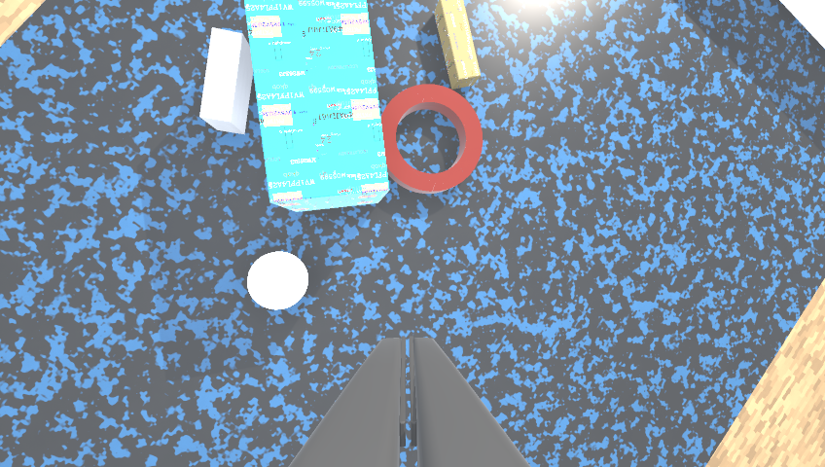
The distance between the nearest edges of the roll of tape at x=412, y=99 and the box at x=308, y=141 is 0.6 centimetres.
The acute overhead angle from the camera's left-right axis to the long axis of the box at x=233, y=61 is 83°.
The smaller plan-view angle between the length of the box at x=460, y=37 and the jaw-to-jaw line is 77°.
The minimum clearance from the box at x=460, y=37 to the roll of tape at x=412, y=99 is 1.1 centimetres.
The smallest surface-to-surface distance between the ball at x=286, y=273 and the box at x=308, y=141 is 4.2 centimetres.
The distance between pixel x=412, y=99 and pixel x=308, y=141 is 15.9 centimetres.
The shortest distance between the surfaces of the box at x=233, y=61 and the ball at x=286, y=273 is 12.6 centimetres.
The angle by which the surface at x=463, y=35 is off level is 0°.
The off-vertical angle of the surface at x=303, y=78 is 90°.
